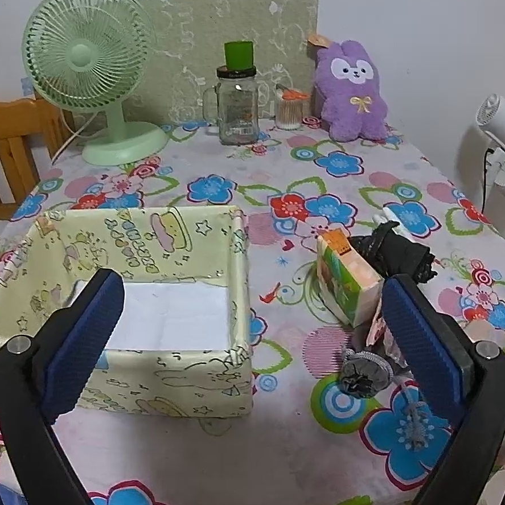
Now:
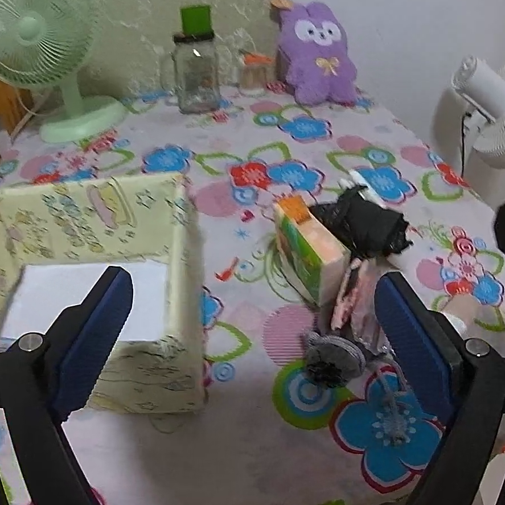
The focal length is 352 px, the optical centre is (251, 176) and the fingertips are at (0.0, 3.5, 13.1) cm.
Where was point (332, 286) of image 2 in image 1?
[368, 310]
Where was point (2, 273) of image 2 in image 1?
[58, 287]
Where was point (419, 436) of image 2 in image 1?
[436, 441]
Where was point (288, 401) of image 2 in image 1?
[324, 408]
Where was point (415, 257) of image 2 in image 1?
[438, 286]
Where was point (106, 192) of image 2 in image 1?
[167, 219]
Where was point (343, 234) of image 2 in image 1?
[377, 264]
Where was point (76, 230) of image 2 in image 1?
[134, 252]
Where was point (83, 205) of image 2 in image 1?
[145, 230]
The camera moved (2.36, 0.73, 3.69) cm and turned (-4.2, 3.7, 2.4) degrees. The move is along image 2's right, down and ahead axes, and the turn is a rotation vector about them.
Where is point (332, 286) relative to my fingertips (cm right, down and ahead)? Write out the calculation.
Same point in image 1: (368, 310)
Lens distortion: too large to triangulate
Depth by eye ~ 23.6 cm
Right of the camera ~ 5.8 cm
Down from the camera ~ 7.8 cm
From the fingertips = (right, down, depth) - fingertips = (5.8, 7.8, 23.6) - (0.0, 3.5, 13.1) = (5.8, 4.3, 10.5) cm
Between the fingers? no
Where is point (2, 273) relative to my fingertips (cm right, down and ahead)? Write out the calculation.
Same point in image 1: (58, 287)
Lens distortion: too large to triangulate
Depth by eye ~ 25.6 cm
Right of the camera ~ -23.0 cm
Down from the camera ~ 9.0 cm
From the fingertips = (right, down, depth) - fingertips = (-23.0, 9.0, 25.6) - (0.0, 3.5, 13.1) = (-23.0, 5.5, 12.5) cm
Between the fingers? no
